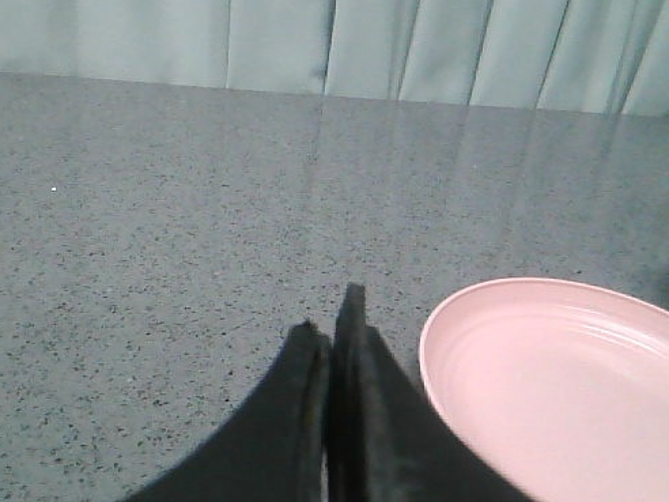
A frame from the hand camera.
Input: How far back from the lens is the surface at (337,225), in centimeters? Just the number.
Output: 51
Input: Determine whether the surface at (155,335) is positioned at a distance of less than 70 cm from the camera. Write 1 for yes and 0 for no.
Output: 1
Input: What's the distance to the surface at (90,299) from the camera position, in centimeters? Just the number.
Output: 39
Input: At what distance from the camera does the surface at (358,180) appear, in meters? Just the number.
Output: 0.59
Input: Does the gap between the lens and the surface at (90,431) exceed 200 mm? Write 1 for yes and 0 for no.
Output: 1
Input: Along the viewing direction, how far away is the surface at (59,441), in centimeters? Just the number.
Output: 30
